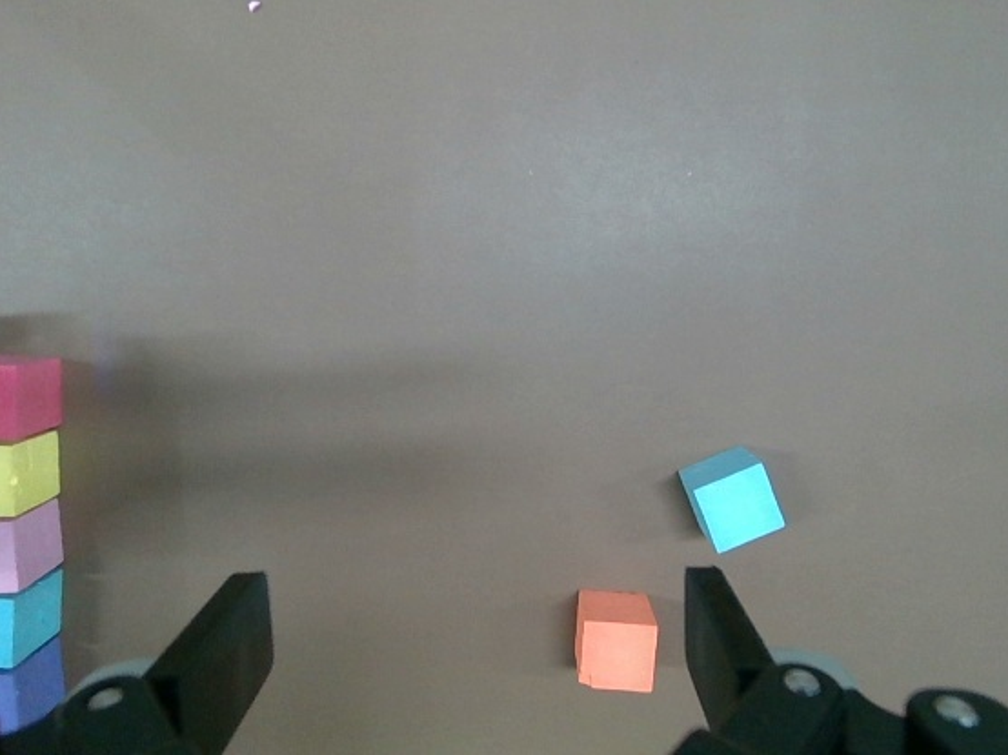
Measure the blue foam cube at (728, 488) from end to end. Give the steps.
Actual size ≈ 7.7 cm
Edge pixels: (715, 455), (750, 541)
Apparent size = √((750 − 715)² + (541 − 455)²) = 93 px
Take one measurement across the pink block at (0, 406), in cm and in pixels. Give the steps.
Actual size ≈ 6.9 cm
Edge pixels: (0, 355), (0, 441)
Apparent size = 441 − 355 = 86 px
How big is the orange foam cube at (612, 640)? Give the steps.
Actual size ≈ 6.7 cm
Edge pixels: (575, 638), (655, 643)
Apparent size = √((655 − 575)² + (643 − 638)²) = 80 px
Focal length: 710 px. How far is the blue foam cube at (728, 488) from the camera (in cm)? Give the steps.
Depth = focal length × actual size / apparent size = 710 × 7.7 / 93 = 58.8 cm
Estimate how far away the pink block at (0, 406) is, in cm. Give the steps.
Depth = focal length × actual size / apparent size = 710 × 6.9 / 86 = 57.0 cm
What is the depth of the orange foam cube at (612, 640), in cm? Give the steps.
Depth = focal length × actual size / apparent size = 710 × 6.7 / 80 = 59.5 cm
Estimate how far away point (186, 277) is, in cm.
60.6
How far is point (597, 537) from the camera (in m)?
0.633
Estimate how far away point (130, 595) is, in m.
0.630
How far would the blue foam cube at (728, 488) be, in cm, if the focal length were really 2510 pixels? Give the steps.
Depth = focal length × actual size / apparent size = 2510 × 7.7 / 93 = 207.8 cm
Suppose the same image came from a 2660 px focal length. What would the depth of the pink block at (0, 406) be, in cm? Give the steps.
Depth = focal length × actual size / apparent size = 2660 × 6.9 / 86 = 213.4 cm
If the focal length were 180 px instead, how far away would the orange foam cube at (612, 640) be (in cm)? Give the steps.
Depth = focal length × actual size / apparent size = 180 × 6.7 / 80 = 15.1 cm
